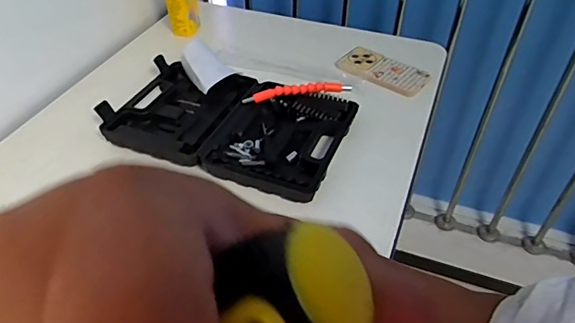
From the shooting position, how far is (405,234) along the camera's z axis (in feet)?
4.719

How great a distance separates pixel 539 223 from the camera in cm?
137.4

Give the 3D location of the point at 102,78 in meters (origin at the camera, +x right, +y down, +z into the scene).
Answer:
(-0.427, -0.191, 1.040)

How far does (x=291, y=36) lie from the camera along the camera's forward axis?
40.51 inches

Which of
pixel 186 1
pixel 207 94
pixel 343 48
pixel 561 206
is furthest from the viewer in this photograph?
pixel 561 206

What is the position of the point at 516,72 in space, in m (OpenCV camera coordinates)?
(0.552, -0.215, 1.086)

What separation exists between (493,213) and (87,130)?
1.194m

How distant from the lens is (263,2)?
1139 millimetres

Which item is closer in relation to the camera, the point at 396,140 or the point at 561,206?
the point at 396,140

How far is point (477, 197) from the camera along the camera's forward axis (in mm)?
1424

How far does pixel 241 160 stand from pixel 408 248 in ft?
3.171

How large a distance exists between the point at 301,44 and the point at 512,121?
0.618 meters

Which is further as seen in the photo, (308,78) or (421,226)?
(421,226)

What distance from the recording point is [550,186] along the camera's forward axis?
1.277 metres

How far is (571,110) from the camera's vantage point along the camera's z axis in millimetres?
1060

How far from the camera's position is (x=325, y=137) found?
2.343ft

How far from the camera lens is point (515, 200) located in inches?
52.65

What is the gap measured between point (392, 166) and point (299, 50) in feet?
1.138

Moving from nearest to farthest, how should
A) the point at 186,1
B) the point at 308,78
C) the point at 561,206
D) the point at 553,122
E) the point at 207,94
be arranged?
the point at 207,94
the point at 308,78
the point at 186,1
the point at 553,122
the point at 561,206

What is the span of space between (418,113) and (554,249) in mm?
826

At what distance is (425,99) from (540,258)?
2.701 ft

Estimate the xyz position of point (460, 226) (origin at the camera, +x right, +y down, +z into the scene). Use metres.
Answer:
(0.539, 0.203, 1.410)
